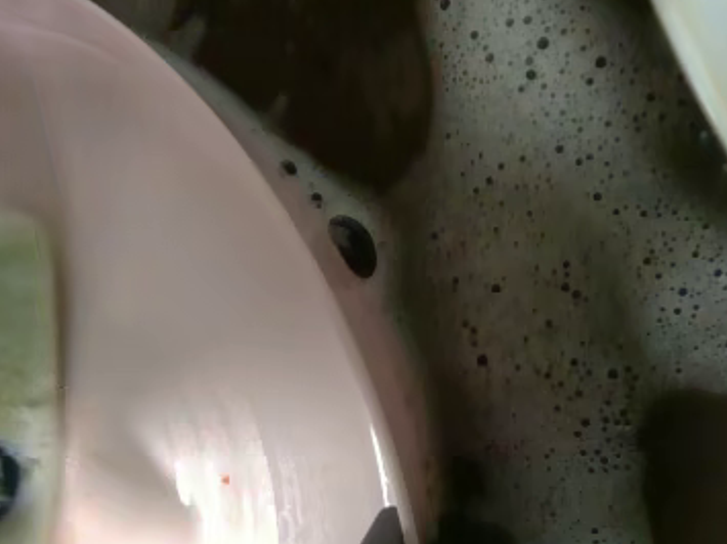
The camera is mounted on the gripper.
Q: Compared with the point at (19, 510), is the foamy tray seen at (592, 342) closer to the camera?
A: yes
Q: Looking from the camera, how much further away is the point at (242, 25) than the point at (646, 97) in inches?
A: 1.1in
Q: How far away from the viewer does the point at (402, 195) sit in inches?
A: 3.7in
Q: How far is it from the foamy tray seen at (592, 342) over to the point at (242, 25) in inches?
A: 2.7in
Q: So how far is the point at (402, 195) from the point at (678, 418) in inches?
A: 1.9in
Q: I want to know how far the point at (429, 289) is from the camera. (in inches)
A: 3.7in
